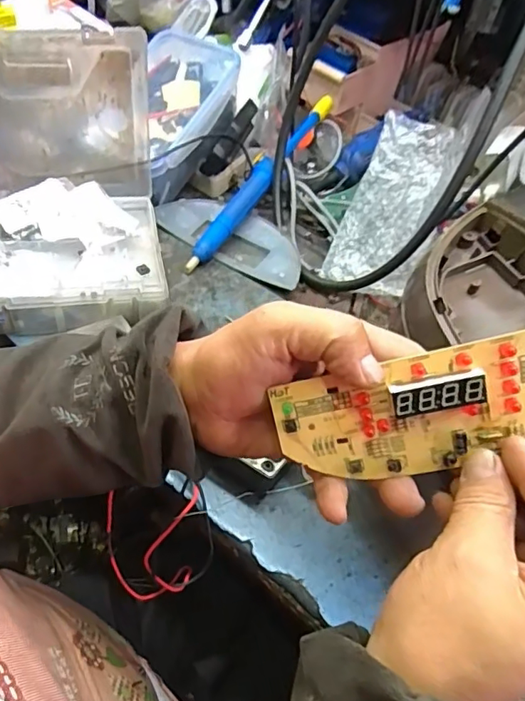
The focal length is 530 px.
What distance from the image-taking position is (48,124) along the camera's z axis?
0.635 meters

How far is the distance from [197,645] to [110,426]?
321 mm

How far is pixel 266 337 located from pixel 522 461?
13.0 cm

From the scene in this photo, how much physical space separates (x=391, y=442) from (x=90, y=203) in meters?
0.467

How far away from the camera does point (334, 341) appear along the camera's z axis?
10.25 inches

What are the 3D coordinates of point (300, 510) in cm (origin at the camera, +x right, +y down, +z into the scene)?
(3.0, 15.2, 47.1)

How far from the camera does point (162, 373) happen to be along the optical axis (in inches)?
10.81

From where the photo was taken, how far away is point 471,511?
0.832 ft

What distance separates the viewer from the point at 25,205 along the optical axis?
583 millimetres

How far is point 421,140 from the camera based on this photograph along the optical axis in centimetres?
64.3

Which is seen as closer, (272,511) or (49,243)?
(272,511)

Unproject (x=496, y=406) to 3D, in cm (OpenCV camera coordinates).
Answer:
(10.8, 3.4, 28.1)

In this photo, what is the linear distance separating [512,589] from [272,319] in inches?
6.11

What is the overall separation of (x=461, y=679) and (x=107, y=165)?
0.633 metres

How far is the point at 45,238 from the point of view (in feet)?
1.906

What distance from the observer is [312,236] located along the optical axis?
0.761 m

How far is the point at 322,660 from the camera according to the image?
23.6 centimetres

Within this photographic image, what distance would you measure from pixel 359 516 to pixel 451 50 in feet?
2.524

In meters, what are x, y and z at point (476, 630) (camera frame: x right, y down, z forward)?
(0.084, 0.116, 0.214)
